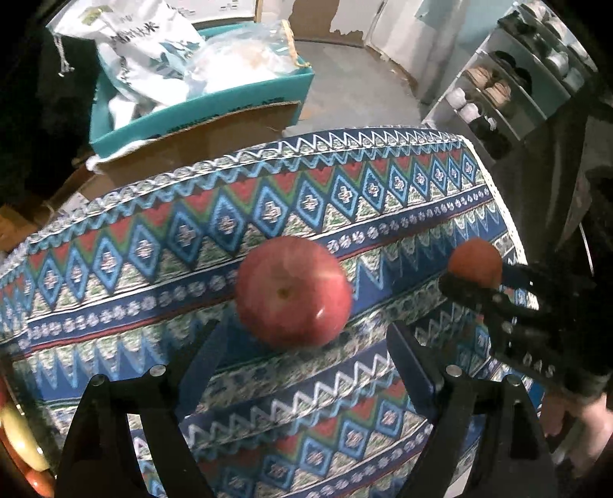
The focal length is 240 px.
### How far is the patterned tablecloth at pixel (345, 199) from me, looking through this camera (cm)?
21.1

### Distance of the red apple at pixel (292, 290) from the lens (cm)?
12.4

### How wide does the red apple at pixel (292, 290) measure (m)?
0.069

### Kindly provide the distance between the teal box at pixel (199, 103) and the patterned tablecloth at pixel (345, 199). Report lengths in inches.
9.2

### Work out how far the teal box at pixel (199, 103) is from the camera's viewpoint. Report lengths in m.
0.238

